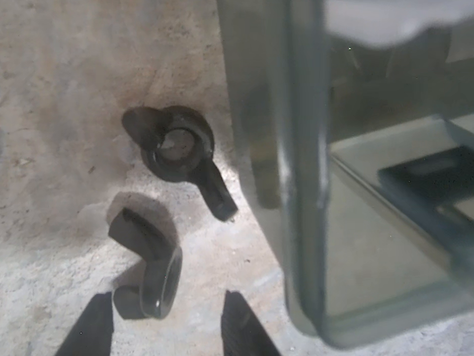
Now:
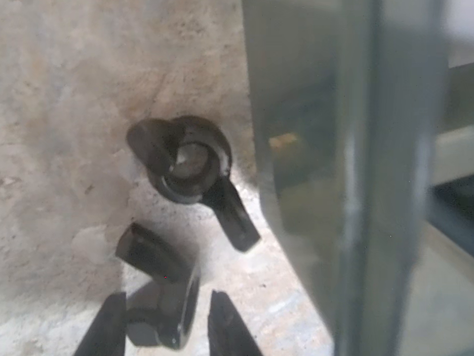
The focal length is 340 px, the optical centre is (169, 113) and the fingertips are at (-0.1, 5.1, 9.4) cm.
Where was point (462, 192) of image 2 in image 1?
[415, 172]
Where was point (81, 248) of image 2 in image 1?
[85, 222]
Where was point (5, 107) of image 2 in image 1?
[21, 97]
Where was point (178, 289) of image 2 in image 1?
[161, 265]
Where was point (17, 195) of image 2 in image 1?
[30, 174]
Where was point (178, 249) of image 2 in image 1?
[165, 227]
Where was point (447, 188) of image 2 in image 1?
[402, 169]
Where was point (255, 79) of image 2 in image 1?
[230, 74]
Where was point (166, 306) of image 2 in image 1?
[150, 280]
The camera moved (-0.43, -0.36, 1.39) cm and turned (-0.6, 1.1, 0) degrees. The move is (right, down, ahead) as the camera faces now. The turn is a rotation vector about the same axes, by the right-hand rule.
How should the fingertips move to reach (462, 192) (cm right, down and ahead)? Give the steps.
Same point in image 1: (415, 172)
Lens distortion: small
Corrected for the turn = (415, 172) rotated by (0.6, -1.1, 0) degrees = (405, 168)
Disparity in x = 405 − 462 = -57 px
Pixels from centre = 405 − 169 = 236 px
Depth = (focal length × move right − pixels from centre × move ahead) / disparity = (340 × (-0.43) − 236 × 1.39) / (-57) = (-146.2 − 328.04) / (-57) = -474.24 / (-57) = 8.3 cm
Right of the camera = (x − centre x) × depth / focal length = (462 − 169) × 8.3 / 340 = 7.2 cm
Down from the camera = (y − centre y) × depth / focal length = (192 − 113) × 8.3 / 340 = 1.9 cm
From the fingertips = (right, down, depth) − fingertips = (7.2, 1.9, 8.3) − (-0.1, 5.1, 9.4) = (7.3, -3.2, -1.1) cm
Is that point where the fingertips would close? no
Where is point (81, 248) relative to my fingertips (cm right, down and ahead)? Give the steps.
Same point in image 1: (85, 222)
Lens distortion: small
Corrected for the turn = (85, 222) rotated by (0.6, -1.1, 0) degrees = (78, 219)
Disparity in y = 219 − 248 = -29 px
Pixels from centre = 219 − 113 = 106 px
Depth = (focal length × move down − pixels from centre × move ahead) / disparity = (340 × (-0.36) − 106 × 1.39) / (-29) = (-122.4 − 147.34) / (-29) = -269.74 / (-29) = 9.3 cm
Right of the camera ≈ -2.4 cm
Down from the camera ≈ 3.4 cm
From the fingertips = (right, down, depth) − fingertips = (-2.4, 3.4, 9.3) − (-0.1, 5.1, 9.4) = (-2.3, -1.7, -0.1) cm
Is that point where the fingertips would close? maybe
